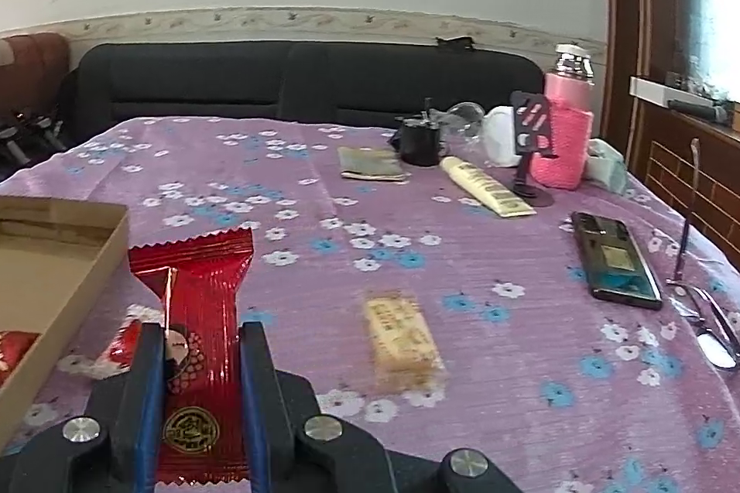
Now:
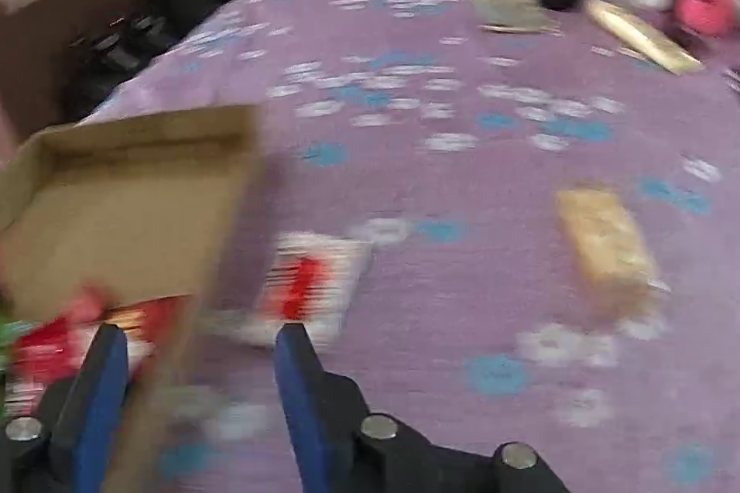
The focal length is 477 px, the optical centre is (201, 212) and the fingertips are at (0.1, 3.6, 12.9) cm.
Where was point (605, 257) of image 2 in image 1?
[394, 346]
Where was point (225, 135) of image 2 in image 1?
[96, 228]
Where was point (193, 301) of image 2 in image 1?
[47, 341]
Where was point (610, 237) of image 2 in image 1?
[402, 332]
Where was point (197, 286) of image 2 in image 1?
[51, 332]
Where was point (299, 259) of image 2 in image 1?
[132, 324]
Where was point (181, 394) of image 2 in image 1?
[27, 408]
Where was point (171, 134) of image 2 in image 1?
[51, 217]
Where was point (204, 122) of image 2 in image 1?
[82, 213]
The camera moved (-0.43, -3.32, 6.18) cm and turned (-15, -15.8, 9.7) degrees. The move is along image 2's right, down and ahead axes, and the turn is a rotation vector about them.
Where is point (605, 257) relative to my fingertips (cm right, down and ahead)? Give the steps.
Same point in image 1: (394, 346)
Lens distortion: large, but it mostly cancels out here
Without the rotation = (394, 346) rotated by (15, 15.8, -9.7) degrees = (574, 178)
Disparity in y = 178 − 257 = -79 px
Pixels from centre = 178 − 212 = -34 px
Depth = (focal length × move down − pixels from centre × move ahead) / disparity = (477 × (-3.32) − (-34) × 6.18) / (-79) = (-1583.64 − (-210.12)) / (-79) = -1373.52 / (-79) = 17.4 cm
Right of the camera ≈ 20.2 cm
Down from the camera ≈ 2.2 cm
Offset = (right, down, depth) − fingertips = (20.2, 2.2, 17.4) − (0.1, 3.6, 12.9) = (20.1, -1.4, 4.5) cm
Between the fingers? no
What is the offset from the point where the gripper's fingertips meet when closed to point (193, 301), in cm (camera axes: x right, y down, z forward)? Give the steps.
Same point in image 1: (47, 341)
Lens distortion: too large to triangulate
Depth ≈ 20.2 cm
Right of the camera = (x − centre x) × depth / focal length = (193 − 201) × 20.2 / 477 = -0.3 cm
Down from the camera = (y − centre y) × depth / focal length = (301 − 212) × 20.2 / 477 = 3.8 cm
Offset = (right, down, depth) − fingertips = (-0.3, 3.8, 20.2) − (0.1, 3.6, 12.9) = (-0.4, 0.2, 7.3) cm
Between the fingers? no
